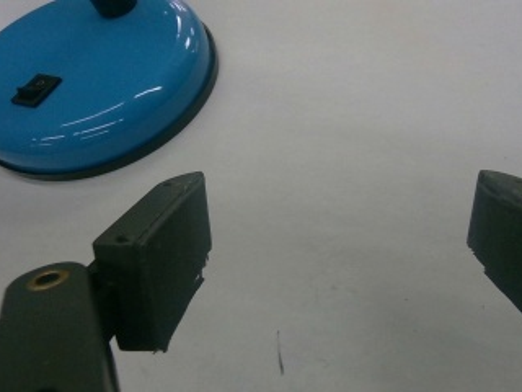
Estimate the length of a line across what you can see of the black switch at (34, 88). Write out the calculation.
Physical size: about 1.9 cm
Endpoints: (20, 103), (48, 76)
Size in pixels = sqrt((48 - 20)^2 + (103 - 76)^2) = 39 px
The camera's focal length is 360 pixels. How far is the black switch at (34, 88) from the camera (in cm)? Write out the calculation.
Depth = focal length * physical size / size in pixels = 360 * 1.9 / 39 = 17.5 cm
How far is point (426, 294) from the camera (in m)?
0.133
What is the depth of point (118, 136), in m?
0.170
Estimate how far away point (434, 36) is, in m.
0.211
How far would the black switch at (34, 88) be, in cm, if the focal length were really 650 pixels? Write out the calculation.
Depth = focal length * physical size / size in pixels = 650 * 1.9 / 39 = 31.7 cm
